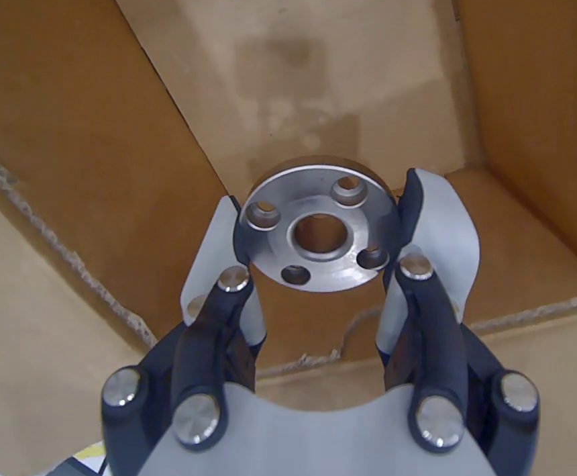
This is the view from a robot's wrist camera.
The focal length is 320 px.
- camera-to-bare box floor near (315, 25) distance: 8 inches
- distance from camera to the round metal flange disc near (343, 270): 5 inches
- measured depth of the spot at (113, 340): 7 inches
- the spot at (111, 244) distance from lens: 7 inches
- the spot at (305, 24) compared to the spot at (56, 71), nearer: the spot at (56, 71)
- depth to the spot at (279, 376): 7 inches
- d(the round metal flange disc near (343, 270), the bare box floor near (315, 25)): 7 inches
